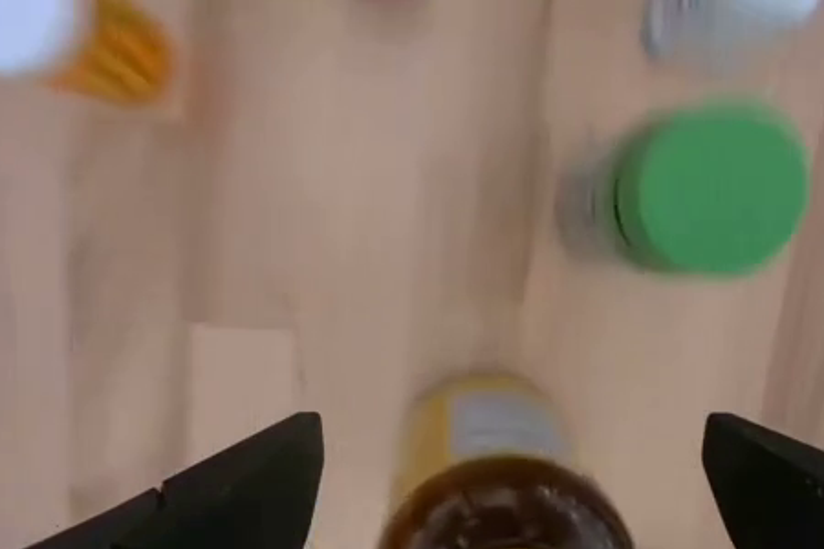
If a crop box centered on the white bottle near (707, 33) were slid until it was centered on the white cap near (6, 37), would it slide right or left?
Answer: left
Which of the white bottle near (707, 33) or the white cap near (6, 37) would come nearer the other if slid leftward in the camera's view?
Answer: the white bottle
If both were the same real size, which would look bigger in the photo: the green cap near (715, 171) or the white bottle near (707, 33)?
Answer: the green cap
Measuring in pixels up from the bottom edge of the photo, is the white cap near (6, 37) at a greater height than the green cap near (715, 171)?
Answer: yes
Of right or left, which half of the picture contains the green cap near (715, 171)?
Answer: right
Would the green cap near (715, 171) mostly fit inside a crop of the image's right half?
Answer: yes
